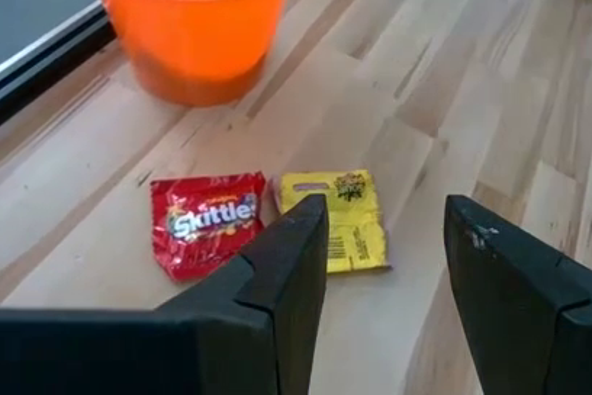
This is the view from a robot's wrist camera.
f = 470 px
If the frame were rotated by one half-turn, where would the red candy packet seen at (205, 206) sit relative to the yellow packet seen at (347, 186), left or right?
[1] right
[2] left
1

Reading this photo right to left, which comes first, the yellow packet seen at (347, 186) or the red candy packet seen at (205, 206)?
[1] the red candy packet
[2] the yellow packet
2

